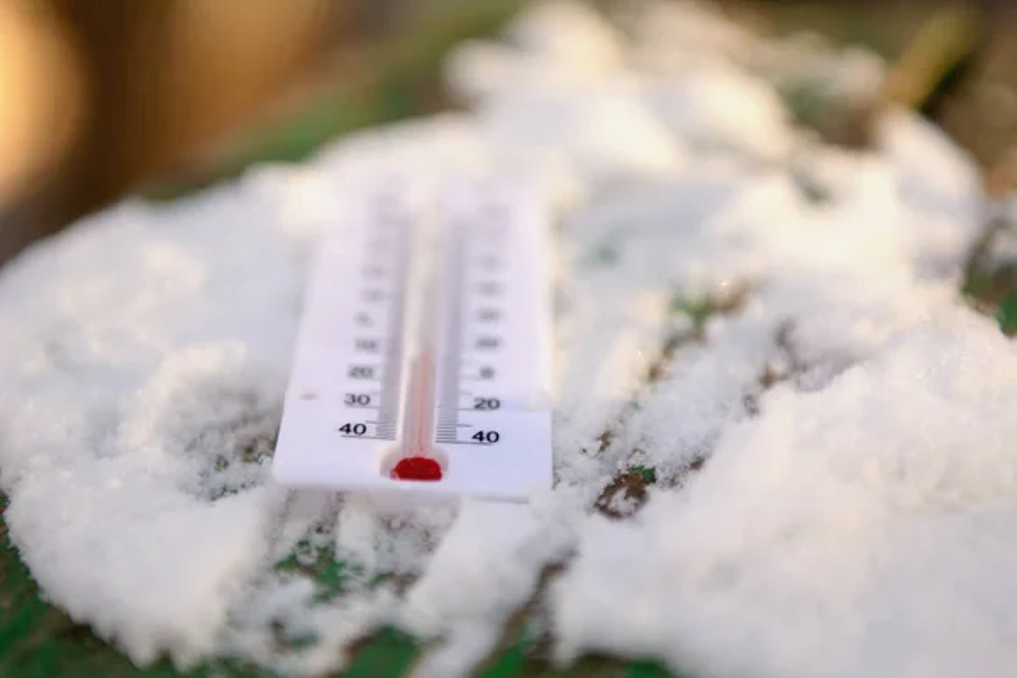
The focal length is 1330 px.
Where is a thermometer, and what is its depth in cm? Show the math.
Position in the image: (426, 346)
Endpoints: (382, 492), (480, 177)
Size in pixels = √((480 − 382)² + (492 − 177)²) = 330 px
Actual size ≈ 5.2 cm
Distance from the camera = focal length × actual size / size in pixels = 1330 × 5.2 / 330 = 21.0 cm
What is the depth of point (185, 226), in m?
0.24
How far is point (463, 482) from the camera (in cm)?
19.0
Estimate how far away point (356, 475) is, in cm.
19.0
